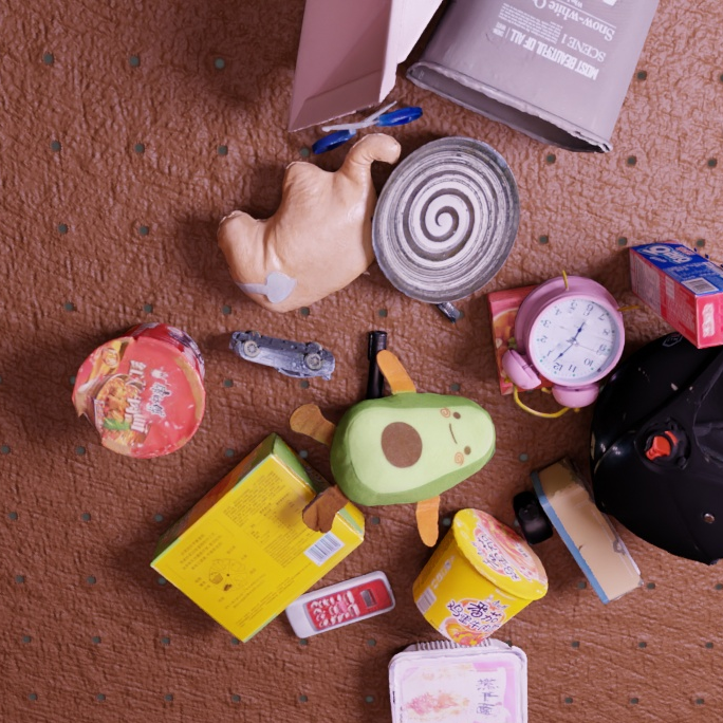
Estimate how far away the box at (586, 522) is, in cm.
115.5
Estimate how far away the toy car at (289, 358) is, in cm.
109.0
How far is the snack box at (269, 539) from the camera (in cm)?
115.9
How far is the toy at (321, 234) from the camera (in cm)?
102.9
